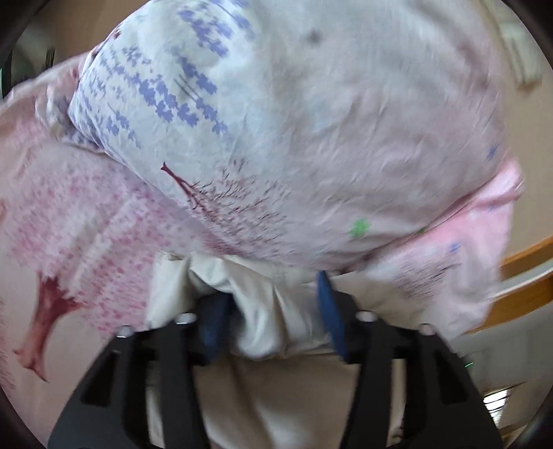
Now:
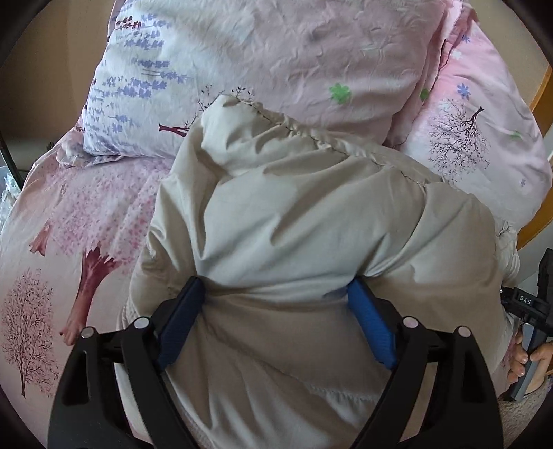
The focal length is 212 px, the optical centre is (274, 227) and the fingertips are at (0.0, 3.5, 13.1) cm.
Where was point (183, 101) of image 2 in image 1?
[206, 158]
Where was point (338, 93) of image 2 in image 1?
[359, 228]
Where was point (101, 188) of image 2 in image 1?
[70, 185]
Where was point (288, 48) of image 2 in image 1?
[352, 168]
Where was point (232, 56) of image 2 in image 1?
[294, 143]
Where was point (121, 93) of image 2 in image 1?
[137, 85]
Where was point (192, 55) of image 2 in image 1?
[250, 105]
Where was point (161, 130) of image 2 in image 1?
[162, 170]
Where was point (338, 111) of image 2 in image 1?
[346, 243]
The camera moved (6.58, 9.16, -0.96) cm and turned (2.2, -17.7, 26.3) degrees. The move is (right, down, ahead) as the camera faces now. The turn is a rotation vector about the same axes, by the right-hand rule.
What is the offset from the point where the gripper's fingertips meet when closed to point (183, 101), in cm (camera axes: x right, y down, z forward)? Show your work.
Same point in image 1: (206, 158)
Lens distortion: too large to triangulate
Depth by eye ≈ 16.2 cm
Right of the camera ≈ -8.7 cm
Down from the camera ≈ -12.0 cm
Offset = (right, down, depth) - fingertips = (-8.7, -12.0, 16.2) - (0.0, 3.5, 13.1) = (-8.7, -15.5, 3.1) cm
Between the fingers? no
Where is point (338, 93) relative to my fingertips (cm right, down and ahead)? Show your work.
Same point in image 1: (359, 228)
Lens distortion: too large to triangulate
Depth by eye ≈ 17.3 cm
Right of the camera ≈ 6.4 cm
Down from the camera ≈ -13.3 cm
Offset = (right, down, depth) - fingertips = (6.4, -13.3, 17.3) - (0.0, 3.5, 13.1) = (6.4, -16.8, 4.2) cm
Between the fingers? no
